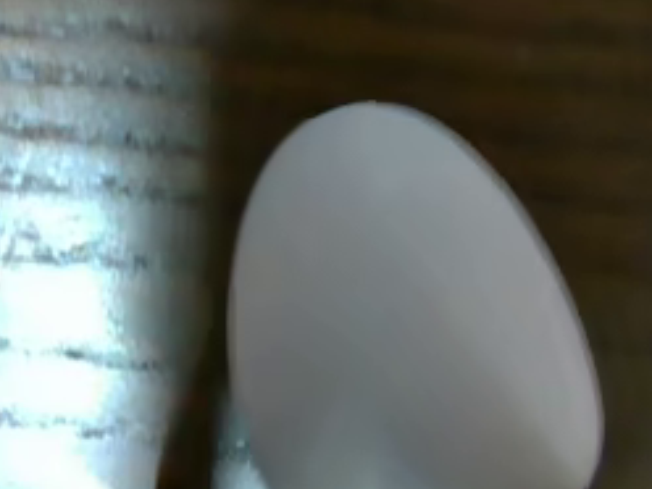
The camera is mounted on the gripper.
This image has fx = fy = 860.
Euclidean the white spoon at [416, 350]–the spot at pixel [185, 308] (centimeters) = 2.4
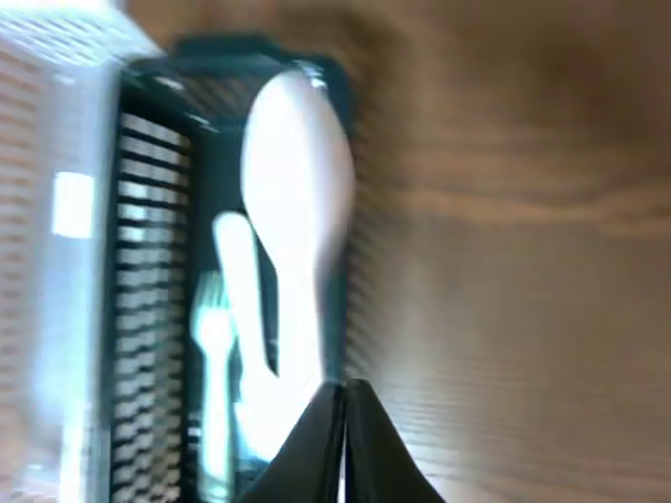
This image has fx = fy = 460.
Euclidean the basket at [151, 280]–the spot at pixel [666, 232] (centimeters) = 31.2
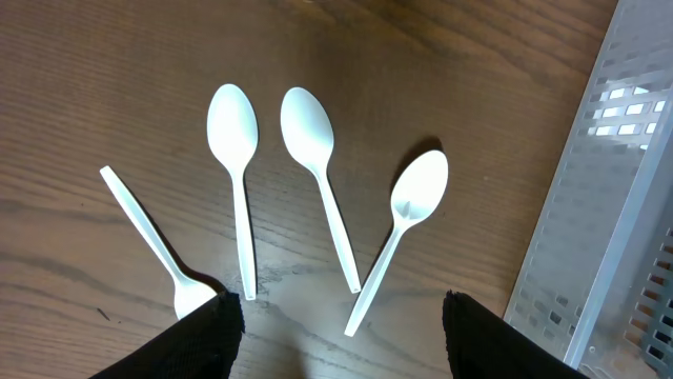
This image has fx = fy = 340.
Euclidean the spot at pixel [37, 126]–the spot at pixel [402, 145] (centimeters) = 27.4
